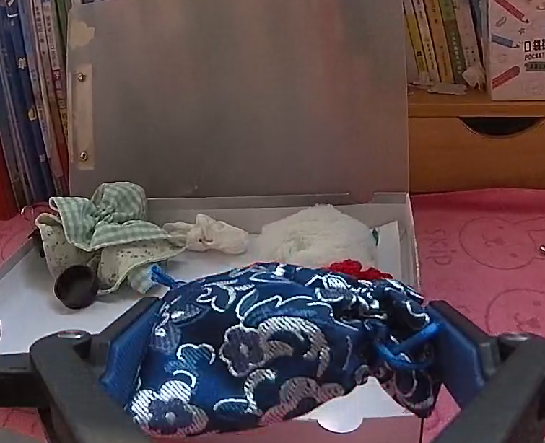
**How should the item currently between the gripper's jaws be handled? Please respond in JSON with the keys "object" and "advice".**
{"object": "blue floral fabric pouch", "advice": "Maintain a gentle but secure grip on the soft fabric, avoid snagging the blue cord, and lower the item slowly before releasing it."}

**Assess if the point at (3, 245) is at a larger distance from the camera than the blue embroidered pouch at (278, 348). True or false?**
True.

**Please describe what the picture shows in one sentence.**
A gripper holds a blue floral fabric pouch above an open white box containing several soft fabric items, with a pink surface beneath and books in the background.

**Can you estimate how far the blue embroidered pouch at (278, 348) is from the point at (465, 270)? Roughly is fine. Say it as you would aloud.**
Thirty centimetres.

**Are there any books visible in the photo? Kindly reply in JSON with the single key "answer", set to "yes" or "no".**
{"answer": "yes"}

